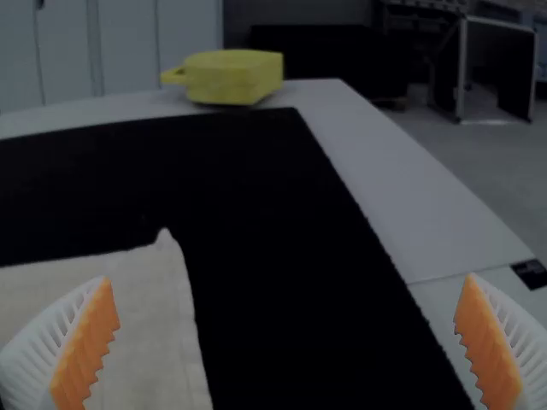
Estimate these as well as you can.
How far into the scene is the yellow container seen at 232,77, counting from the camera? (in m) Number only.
0.873
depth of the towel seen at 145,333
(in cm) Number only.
35.9
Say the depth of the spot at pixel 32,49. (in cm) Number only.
294.4
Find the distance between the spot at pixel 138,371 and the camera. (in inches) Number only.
12.7
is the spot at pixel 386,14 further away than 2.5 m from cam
Yes.
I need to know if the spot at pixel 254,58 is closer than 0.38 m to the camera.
No.
